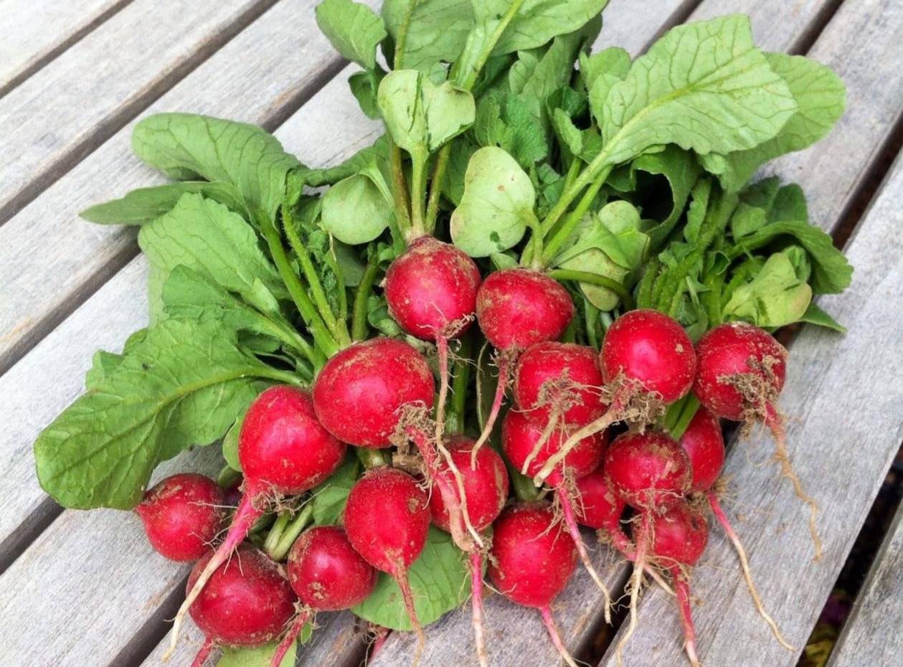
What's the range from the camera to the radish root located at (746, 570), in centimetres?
33.8
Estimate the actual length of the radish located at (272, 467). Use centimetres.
8.0
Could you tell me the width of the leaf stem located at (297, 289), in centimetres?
0.4
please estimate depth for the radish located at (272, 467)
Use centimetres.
32.6
